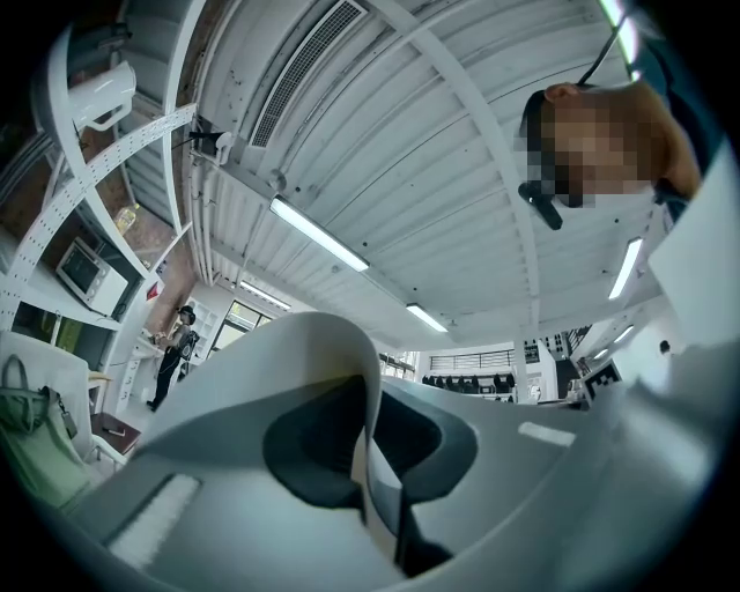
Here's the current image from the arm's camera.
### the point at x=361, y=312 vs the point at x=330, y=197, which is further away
The point at x=361, y=312.

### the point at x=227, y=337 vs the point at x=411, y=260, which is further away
The point at x=227, y=337.

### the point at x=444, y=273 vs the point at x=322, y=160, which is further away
The point at x=444, y=273.

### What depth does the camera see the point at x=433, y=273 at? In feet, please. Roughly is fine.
8 feet.

